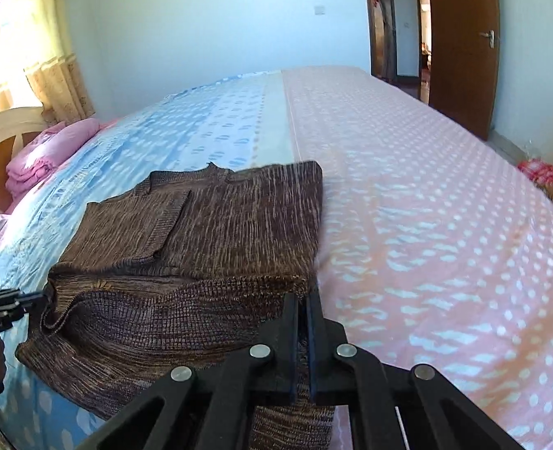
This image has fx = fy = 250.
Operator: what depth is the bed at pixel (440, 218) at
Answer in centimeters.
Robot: Around 22.9cm
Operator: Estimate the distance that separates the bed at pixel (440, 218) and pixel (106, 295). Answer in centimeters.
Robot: Around 34.5cm
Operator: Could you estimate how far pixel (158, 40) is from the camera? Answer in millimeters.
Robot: Around 1659mm
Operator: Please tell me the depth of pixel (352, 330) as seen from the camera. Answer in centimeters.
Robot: Around 17.0cm
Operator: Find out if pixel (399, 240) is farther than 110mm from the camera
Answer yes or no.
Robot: Yes
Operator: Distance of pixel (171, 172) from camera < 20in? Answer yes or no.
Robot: Yes
